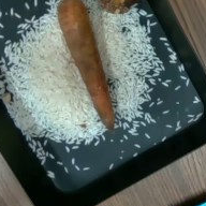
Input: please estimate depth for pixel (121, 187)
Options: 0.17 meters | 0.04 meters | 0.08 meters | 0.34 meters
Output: 0.34 meters
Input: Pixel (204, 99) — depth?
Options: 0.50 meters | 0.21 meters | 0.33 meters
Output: 0.33 meters
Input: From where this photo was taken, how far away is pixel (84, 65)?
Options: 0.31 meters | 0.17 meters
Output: 0.31 meters
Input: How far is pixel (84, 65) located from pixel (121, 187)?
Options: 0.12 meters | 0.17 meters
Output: 0.12 meters
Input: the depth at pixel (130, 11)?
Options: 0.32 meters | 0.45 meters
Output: 0.32 meters
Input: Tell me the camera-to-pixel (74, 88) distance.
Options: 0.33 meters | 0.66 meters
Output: 0.33 meters
